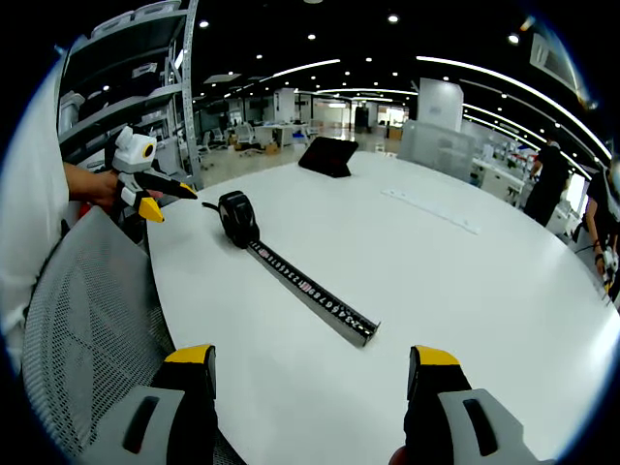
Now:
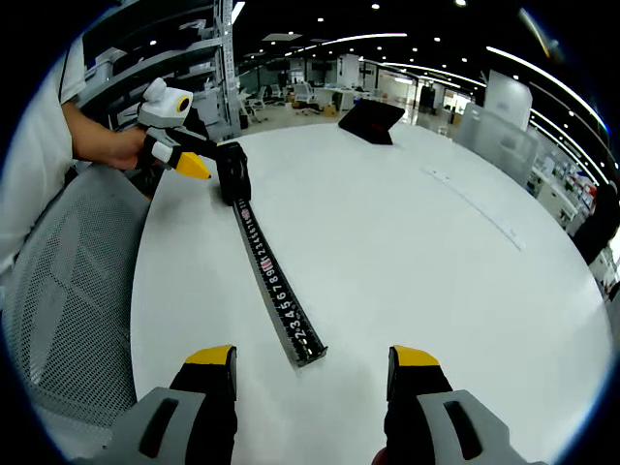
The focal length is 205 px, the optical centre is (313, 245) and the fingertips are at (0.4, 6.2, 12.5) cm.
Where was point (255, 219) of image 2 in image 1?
[276, 255]
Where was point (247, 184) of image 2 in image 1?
[256, 229]
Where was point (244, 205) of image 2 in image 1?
[258, 246]
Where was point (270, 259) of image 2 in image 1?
[306, 281]
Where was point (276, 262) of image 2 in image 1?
[312, 281]
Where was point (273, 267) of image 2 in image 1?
[312, 287]
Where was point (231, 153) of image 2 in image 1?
[236, 202]
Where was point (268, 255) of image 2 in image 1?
[302, 279]
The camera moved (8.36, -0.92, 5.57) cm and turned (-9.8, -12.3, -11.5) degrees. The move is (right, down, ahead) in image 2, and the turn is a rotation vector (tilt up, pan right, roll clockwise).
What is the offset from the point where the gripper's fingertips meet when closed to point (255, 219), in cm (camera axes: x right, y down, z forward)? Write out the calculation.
Match in image 1: (276, 255)
Lens distortion: small
With the camera's turn undone = (276, 255) rotated by (9.8, 12.3, 11.5) degrees = (322, 217)
Disparity in x = 322 − 255 = 67 px
Pixels from centre = 322 − 313 = 9 px
Depth = (focal length × move right − pixels from centre × move ahead) / disparity = (205 × 8.36 − 9 × 5.57) / 67 = (1713.8 − 50.13) / 67 = 1663.67 / 67 = 24.8 cm
Right of the camera ≈ -7.2 cm
Down from the camera ≈ -3.2 cm
From the fingertips = (right, down, depth) − fingertips = (-7.2, -3.2, 24.8) − (0.4, 6.2, 12.5) = (-7.6, -9.4, 12.3) cm
Is that point where the fingertips would close? no
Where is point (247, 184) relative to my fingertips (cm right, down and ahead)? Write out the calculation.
Match in image 1: (256, 229)
Lens distortion: small
With the camera's turn undone = (256, 229) rotated by (9.8, 12.3, 11.5) degrees = (308, 187)
Disparity in x = 308 − 247 = 61 px
Pixels from centre = 308 − 313 = -5 px
Depth = (focal length × move right − pixels from centre × move ahead) / disparity = (205 × 8.36 − (-5) × 5.57) / 61 = (1713.8 − (-27.85)) / 61 = 1741.65 / 61 = 28.6 cm
Right of the camera ≈ -9.7 cm
Down from the camera ≈ -9.0 cm
From the fingertips = (right, down, depth) − fingertips = (-9.7, -9.0, 28.6) − (0.4, 6.2, 12.5) = (-10.1, -15.2, 16.1) cm
Is that point where the fingertips would close? no
